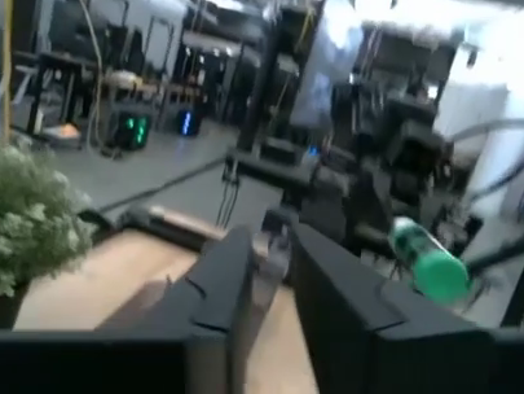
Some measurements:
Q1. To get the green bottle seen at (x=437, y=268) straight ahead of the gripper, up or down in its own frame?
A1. You'd move down.

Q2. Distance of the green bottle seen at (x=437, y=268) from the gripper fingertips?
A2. I estimate 23.0 centimeters.

